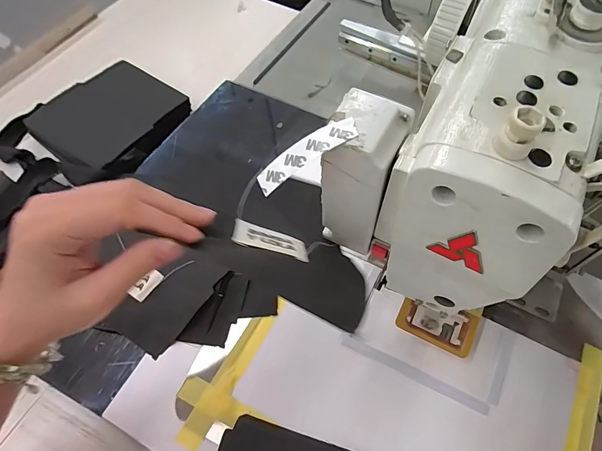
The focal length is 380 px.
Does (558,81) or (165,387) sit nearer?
(558,81)

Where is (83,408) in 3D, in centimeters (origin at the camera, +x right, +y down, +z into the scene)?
(-21.6, 18.5, 40.0)

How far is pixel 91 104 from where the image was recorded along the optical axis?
616 millimetres

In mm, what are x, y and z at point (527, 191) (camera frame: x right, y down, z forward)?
(116, -17, 185)

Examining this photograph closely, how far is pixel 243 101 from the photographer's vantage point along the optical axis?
0.60 meters

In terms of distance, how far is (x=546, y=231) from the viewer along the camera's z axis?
189 mm

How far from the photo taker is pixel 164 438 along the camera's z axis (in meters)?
0.37

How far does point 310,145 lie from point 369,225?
0.08m

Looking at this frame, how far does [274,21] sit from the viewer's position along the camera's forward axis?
2.553 feet

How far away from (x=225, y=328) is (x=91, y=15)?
0.65 meters

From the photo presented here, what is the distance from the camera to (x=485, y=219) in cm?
20.4

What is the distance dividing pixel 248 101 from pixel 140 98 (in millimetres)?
172

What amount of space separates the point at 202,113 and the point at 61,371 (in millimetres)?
371

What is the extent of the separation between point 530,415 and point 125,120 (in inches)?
26.05

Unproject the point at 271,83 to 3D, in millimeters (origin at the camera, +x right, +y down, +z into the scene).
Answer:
(-45, -231, 643)

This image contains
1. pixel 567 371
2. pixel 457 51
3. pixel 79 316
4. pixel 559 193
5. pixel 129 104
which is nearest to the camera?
pixel 559 193

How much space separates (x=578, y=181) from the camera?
0.19m

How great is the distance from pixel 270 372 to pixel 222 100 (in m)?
0.41

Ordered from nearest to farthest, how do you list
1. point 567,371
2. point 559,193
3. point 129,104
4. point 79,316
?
1. point 559,193
2. point 79,316
3. point 567,371
4. point 129,104

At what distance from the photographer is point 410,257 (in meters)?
0.28

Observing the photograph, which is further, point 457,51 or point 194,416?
point 194,416

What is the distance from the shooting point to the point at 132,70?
627mm

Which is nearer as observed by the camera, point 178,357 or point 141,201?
point 141,201
